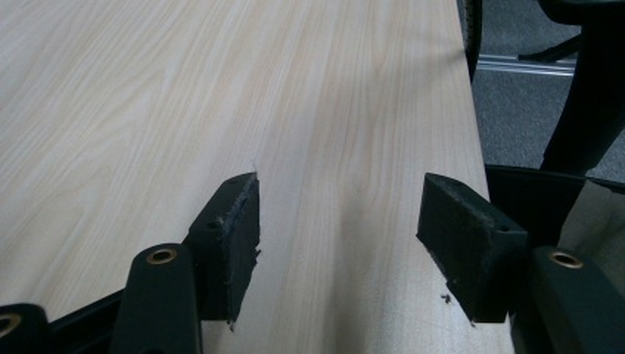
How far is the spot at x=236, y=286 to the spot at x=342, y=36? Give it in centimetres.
24.5
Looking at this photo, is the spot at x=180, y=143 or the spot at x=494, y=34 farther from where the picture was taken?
spot at x=494, y=34
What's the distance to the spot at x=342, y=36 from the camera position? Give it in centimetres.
27.0
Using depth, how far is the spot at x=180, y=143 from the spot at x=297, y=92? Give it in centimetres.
8.9
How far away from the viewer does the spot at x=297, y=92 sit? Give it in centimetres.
23.4
